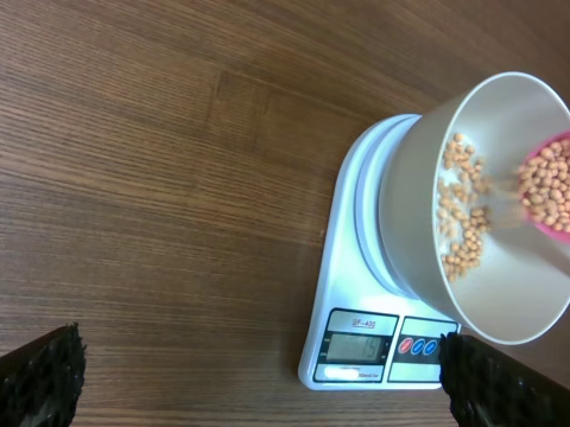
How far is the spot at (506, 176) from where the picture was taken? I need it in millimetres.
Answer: about 315 millimetres
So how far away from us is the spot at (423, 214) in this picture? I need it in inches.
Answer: about 8.3 inches
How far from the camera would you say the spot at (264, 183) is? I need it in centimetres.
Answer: about 26.9 centimetres
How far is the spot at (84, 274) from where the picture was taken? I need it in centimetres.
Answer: about 21.3 centimetres
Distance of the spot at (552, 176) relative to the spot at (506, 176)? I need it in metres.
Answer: about 0.069 metres
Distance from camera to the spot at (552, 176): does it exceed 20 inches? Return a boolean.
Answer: false
